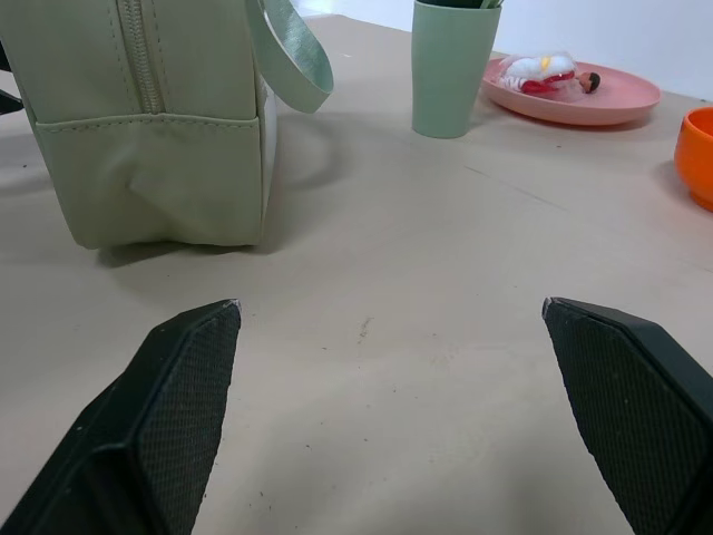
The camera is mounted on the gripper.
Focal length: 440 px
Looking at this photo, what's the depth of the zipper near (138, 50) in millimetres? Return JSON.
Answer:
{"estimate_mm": 182}
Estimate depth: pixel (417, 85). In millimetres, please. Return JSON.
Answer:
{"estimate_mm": 369}
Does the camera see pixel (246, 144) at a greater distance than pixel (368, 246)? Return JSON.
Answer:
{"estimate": false}
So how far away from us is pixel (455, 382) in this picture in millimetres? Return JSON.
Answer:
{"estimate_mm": 184}
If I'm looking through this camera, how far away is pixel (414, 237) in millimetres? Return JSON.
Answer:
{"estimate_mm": 269}
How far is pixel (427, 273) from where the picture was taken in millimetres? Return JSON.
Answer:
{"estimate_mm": 242}
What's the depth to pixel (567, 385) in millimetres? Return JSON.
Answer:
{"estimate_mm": 93}
